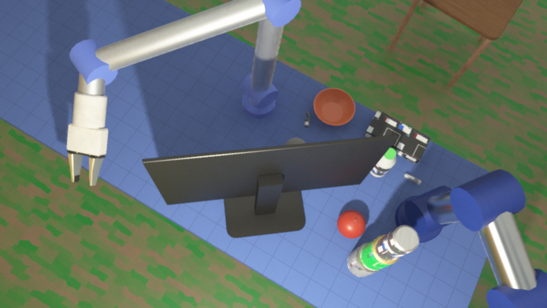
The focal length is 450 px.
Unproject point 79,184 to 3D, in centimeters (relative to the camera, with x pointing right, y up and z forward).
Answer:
(-91.9, -14.3, 213.6)

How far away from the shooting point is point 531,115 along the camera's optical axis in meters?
2.442

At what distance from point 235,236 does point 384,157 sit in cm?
46.0

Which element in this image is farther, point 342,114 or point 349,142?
point 342,114

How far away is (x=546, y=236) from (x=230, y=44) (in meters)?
1.809

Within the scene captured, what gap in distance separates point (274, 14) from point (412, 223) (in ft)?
2.138

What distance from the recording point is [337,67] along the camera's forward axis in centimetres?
246.8

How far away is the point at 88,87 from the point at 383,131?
2.668ft

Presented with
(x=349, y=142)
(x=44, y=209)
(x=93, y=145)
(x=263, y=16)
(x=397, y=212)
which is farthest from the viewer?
(x=44, y=209)

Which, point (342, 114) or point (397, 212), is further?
point (342, 114)

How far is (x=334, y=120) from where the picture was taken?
1.381 m

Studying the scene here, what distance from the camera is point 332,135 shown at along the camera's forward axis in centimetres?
136.7

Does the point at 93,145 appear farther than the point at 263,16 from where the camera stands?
Yes

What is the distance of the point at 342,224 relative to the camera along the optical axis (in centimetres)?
120.8

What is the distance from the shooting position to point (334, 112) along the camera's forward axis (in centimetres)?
139.1

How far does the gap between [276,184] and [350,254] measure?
0.358m

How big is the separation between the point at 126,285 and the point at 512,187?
1640mm

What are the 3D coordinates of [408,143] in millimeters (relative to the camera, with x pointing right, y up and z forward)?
(397, 32, 1334)

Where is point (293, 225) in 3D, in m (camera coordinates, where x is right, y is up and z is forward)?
(0.055, -0.198, 1.248)

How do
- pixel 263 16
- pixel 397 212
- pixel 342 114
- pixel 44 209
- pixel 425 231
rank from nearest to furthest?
pixel 263 16
pixel 425 231
pixel 397 212
pixel 342 114
pixel 44 209

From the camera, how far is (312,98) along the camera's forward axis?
140.9 centimetres

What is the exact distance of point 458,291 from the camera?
1223 mm

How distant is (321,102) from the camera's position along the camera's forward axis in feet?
4.567
